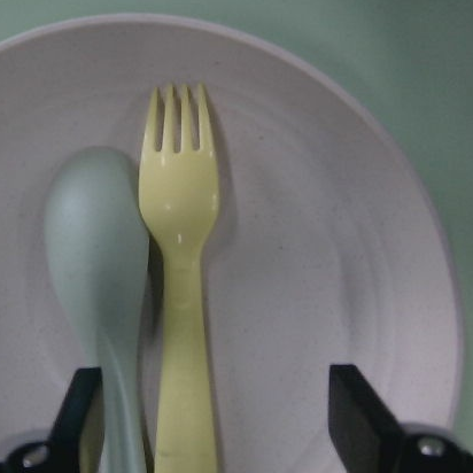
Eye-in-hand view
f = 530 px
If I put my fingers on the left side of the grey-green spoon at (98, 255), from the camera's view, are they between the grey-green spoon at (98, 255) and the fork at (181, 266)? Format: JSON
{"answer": "no"}
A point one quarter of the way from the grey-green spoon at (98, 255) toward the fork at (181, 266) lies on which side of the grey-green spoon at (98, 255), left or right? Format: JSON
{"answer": "right"}
